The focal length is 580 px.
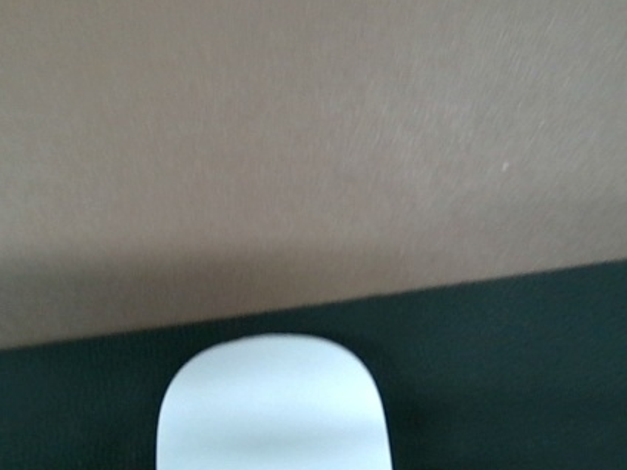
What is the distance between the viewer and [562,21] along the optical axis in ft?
0.491

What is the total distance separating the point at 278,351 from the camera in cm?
14.3

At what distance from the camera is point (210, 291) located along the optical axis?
5.97 inches

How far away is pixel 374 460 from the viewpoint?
5.60 inches

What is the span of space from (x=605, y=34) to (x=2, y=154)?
158mm

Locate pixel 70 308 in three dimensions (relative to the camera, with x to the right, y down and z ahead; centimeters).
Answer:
(-6.4, 2.0, 15.1)

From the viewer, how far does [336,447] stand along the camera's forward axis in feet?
0.465

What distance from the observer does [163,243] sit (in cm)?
15.1

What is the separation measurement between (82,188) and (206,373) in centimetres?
5.7

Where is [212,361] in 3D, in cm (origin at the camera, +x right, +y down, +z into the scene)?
(-2.5, 3.2, 14.2)

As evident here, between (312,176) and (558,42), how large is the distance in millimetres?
72

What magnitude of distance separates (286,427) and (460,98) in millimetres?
96

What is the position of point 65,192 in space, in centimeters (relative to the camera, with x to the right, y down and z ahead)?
(-6.4, -1.1, 15.0)

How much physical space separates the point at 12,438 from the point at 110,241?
6.1 cm

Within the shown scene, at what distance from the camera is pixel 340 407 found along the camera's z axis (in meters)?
0.142

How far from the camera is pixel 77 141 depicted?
0.149 m

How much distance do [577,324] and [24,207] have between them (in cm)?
15.0

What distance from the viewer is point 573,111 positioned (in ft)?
0.495
